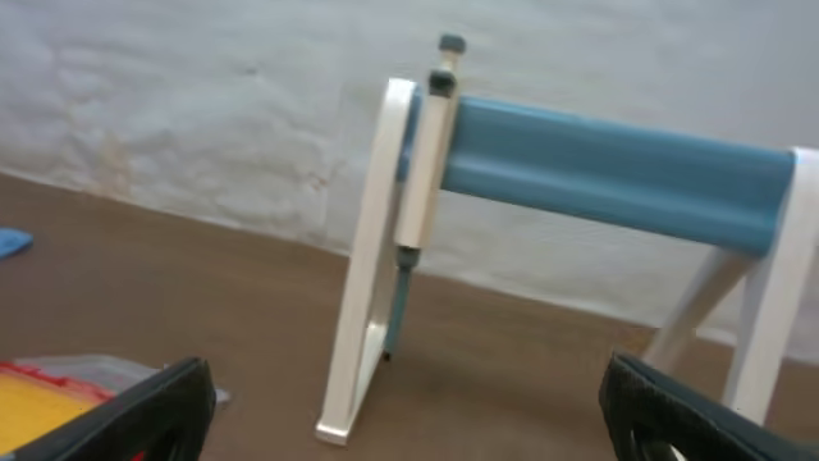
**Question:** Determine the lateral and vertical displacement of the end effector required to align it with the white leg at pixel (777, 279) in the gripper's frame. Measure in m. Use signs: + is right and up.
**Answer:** [0.241, -0.083]

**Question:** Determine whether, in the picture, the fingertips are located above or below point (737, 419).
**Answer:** above

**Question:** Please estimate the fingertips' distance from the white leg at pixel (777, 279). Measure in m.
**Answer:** 0.300

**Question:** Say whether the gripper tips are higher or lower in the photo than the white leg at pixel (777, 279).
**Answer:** lower

